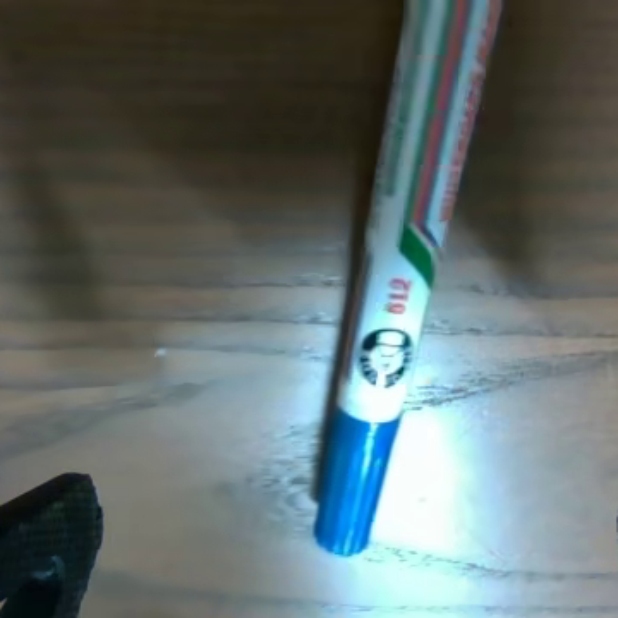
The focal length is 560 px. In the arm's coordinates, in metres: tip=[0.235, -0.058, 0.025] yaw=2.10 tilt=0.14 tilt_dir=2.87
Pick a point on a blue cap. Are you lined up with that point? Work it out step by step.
Blue cap: pixel (371, 450)
Going straight down, the gripper lands at: (336, 425)
Gap right in the image ~ 0.007 m
Gap up in the image ~ -0.006 m
Image right, in the arm's axes = (cos(yaw), sin(yaw)) = (cos(2.10), sin(2.10)) = (-0.505, 0.863)
Image up, in the arm's axes = (-sin(yaw), cos(yaw)) = (-0.863, -0.505)
Move = gap right * image right + gap up * image up = 0.007 * (-0.505, 0.863) + (-0.006) * (-0.863, -0.505) = (0.002, 0.009) m
Goal = tip + move = (0.235, -0.058) + (0.002, 0.009) = (0.237, -0.049) m
Distance to move = sqrt(0.002**2 + 0.009**2) = 0.009 m
Lined up (within 0.02 m)? 0.009 < 0.02, so yes
